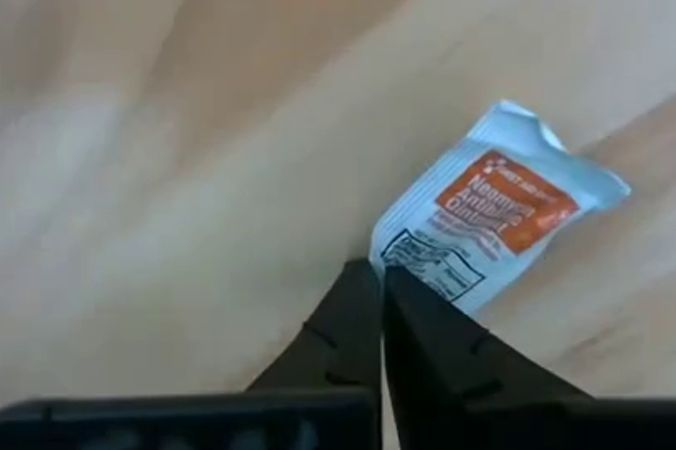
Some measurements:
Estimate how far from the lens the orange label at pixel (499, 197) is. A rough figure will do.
10 centimetres

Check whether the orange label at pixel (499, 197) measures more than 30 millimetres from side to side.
no

